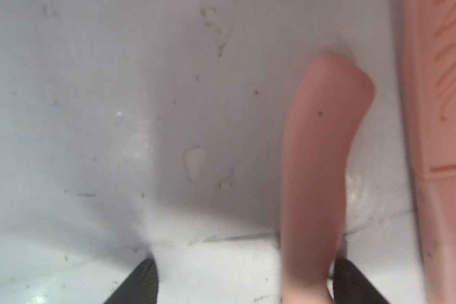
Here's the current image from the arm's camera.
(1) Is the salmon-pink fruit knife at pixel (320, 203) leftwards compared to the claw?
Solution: no
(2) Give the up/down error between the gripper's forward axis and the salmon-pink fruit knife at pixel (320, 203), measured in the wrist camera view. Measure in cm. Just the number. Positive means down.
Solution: -3.3
